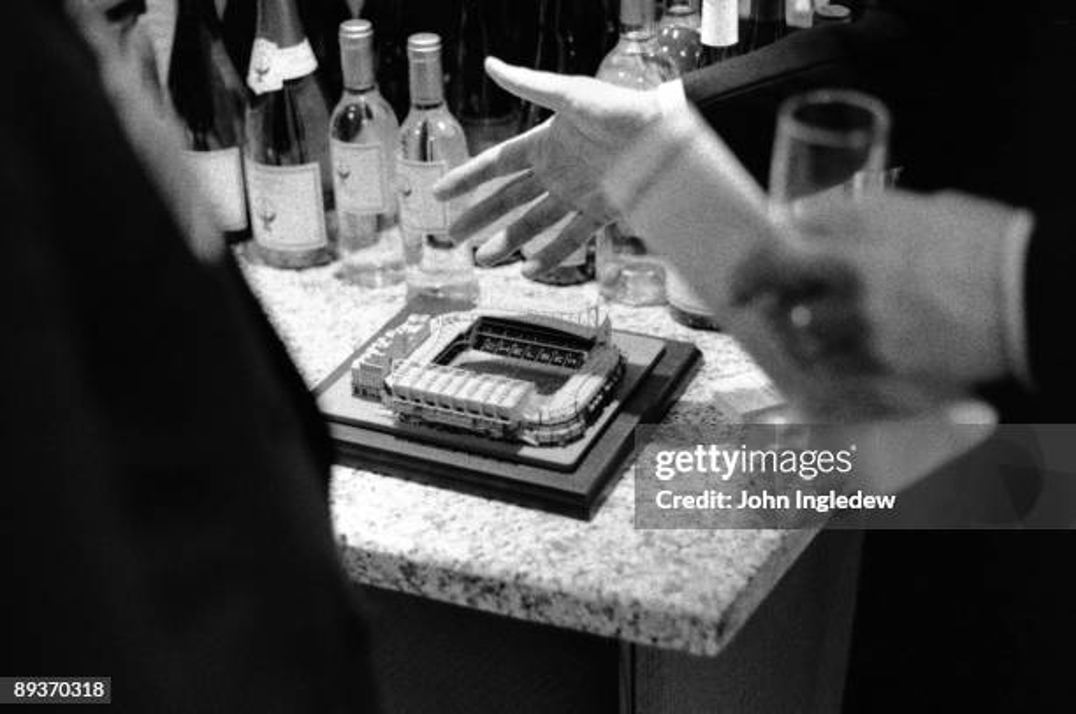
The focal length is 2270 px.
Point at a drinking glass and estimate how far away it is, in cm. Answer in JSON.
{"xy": [828, 150], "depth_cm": 154.4}
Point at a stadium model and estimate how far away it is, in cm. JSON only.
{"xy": [496, 371], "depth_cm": 207.2}
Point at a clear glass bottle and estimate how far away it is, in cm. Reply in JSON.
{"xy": [419, 178], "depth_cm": 227.1}
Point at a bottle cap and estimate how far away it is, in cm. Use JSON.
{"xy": [357, 53], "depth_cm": 224.4}
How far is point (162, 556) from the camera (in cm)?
126.2
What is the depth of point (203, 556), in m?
1.271
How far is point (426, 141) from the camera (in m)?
2.274
